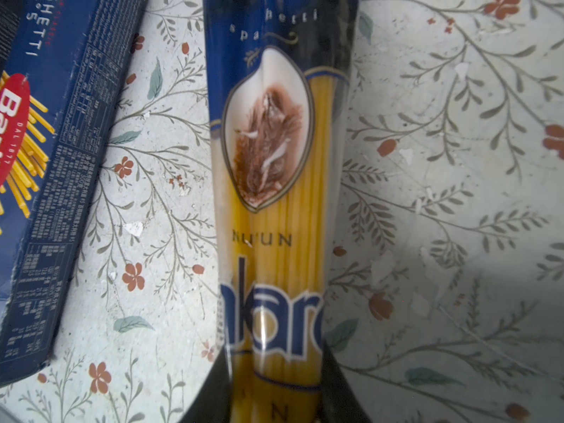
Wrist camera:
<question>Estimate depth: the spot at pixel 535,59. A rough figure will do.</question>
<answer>Roughly 12cm</answer>
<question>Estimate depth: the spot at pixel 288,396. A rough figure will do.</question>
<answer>Roughly 6cm</answer>
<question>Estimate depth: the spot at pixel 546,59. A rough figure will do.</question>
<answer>Roughly 12cm</answer>
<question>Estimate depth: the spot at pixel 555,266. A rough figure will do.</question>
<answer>Roughly 11cm</answer>
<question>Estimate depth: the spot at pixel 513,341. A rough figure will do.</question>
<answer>Roughly 11cm</answer>
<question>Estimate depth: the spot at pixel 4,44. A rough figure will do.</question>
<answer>Roughly 19cm</answer>
